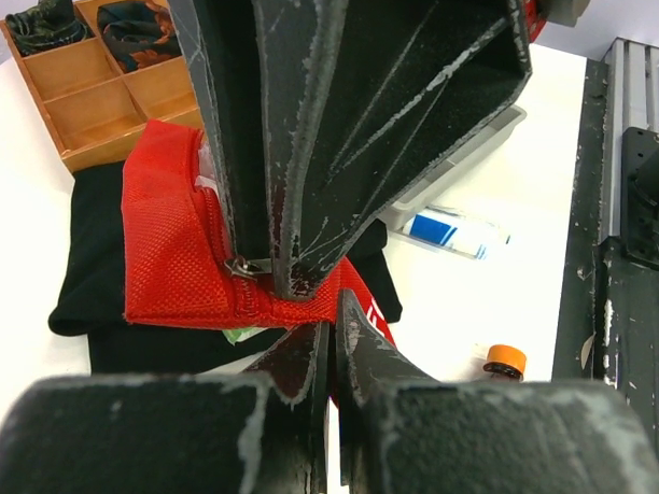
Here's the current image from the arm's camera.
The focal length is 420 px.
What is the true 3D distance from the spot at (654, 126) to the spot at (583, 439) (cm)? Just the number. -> 63.9
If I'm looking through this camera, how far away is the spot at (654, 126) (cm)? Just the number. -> 50.9
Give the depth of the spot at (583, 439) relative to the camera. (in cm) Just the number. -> 3.0
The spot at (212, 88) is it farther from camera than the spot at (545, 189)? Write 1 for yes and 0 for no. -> 0
